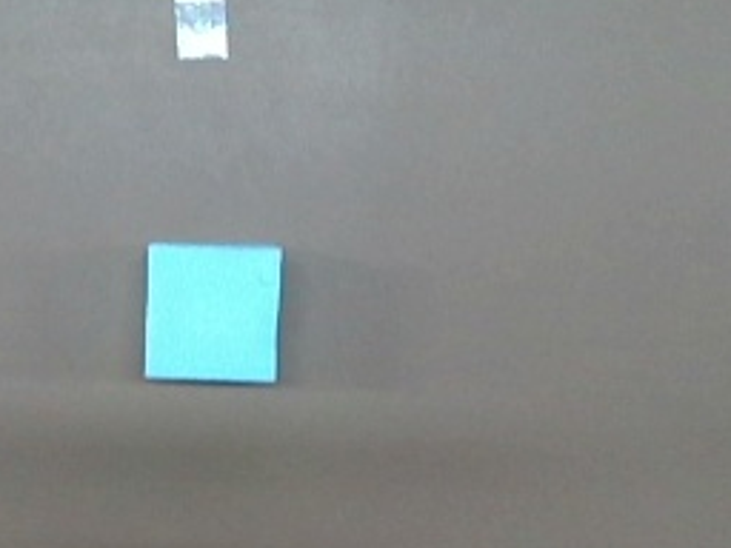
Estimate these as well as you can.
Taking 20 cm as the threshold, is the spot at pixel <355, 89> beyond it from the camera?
Yep

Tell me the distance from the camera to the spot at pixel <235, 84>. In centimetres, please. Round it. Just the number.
53

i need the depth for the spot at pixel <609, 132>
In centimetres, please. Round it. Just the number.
56

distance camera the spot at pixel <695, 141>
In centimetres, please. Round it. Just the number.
56

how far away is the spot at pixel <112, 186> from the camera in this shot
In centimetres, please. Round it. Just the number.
53

